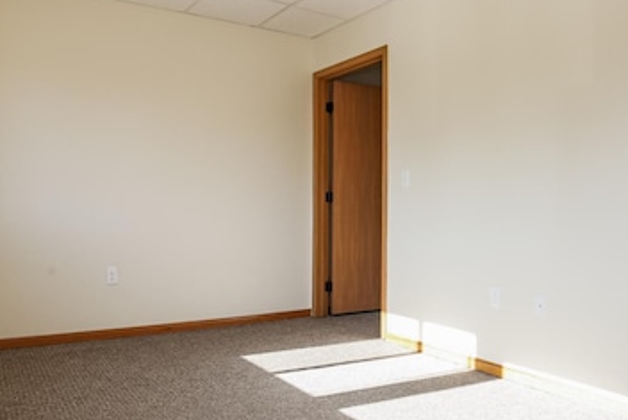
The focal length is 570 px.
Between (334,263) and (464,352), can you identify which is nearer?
(464,352)

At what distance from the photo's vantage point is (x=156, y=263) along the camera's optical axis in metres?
4.41

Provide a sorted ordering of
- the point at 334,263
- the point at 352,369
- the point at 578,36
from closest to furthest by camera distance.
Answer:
the point at 578,36 → the point at 352,369 → the point at 334,263

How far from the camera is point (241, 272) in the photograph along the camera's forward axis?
4787mm

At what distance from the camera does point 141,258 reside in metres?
4.35

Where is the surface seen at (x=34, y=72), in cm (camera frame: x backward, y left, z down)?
(-400, 191, -94)

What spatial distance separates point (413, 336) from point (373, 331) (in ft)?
1.95

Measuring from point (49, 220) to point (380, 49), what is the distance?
2680 mm

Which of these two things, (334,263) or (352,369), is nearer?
(352,369)

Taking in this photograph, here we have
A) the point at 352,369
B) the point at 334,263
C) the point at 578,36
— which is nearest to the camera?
the point at 578,36

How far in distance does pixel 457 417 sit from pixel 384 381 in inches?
24.6

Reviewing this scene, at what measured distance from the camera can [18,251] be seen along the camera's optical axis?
12.9 feet

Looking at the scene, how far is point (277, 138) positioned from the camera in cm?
498

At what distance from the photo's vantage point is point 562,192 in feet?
9.61

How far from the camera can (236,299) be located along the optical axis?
476cm

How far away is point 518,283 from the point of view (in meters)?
3.16

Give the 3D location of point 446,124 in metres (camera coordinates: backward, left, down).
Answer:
(-3.67, -0.87, -0.56)

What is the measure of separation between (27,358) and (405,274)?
253cm

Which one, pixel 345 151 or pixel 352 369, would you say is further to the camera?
pixel 345 151

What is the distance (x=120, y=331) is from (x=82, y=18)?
7.47 ft

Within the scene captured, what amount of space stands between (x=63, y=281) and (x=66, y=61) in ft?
5.08

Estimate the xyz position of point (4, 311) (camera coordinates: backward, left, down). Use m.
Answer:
(-3.88, 2.06, 0.68)

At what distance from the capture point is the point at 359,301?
17.4ft
